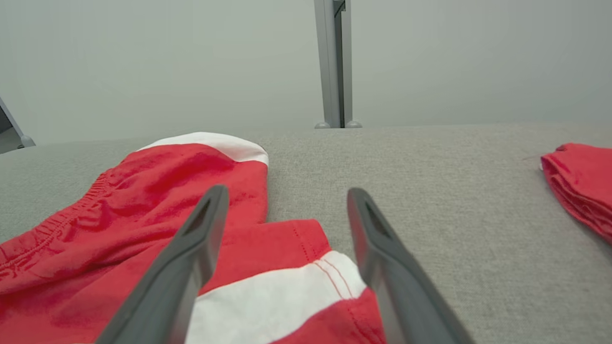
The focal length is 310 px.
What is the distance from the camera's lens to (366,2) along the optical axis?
569mm

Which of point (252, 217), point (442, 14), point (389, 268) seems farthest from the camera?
point (442, 14)

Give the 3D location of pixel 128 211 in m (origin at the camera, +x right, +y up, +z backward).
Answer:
(-0.129, -0.029, -0.213)

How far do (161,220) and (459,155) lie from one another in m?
0.28

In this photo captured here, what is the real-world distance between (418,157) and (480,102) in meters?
0.41

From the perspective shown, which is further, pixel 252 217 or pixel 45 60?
pixel 45 60

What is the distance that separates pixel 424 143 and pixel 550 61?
41.8cm

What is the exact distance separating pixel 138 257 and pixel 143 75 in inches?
26.88

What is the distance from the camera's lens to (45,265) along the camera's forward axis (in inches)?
6.73

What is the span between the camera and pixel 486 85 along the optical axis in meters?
0.60

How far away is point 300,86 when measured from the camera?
677 millimetres

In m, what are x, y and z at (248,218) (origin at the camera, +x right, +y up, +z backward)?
(-0.040, -0.033, -0.213)

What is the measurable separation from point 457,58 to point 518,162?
1.230 feet

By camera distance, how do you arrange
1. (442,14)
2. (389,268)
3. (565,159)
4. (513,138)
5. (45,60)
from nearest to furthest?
(389,268)
(565,159)
(513,138)
(442,14)
(45,60)

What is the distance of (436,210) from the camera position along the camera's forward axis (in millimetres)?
239

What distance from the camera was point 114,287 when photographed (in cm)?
16.3

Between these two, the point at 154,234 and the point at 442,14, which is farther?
the point at 442,14

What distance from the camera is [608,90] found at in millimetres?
566

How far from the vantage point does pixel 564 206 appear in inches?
8.97

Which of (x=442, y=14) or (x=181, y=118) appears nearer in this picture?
(x=442, y=14)

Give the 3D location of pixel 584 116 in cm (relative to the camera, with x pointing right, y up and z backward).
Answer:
(53.9, 10.7, -59.6)

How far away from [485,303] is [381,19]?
21.50 inches

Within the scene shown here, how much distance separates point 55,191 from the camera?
0.34 meters
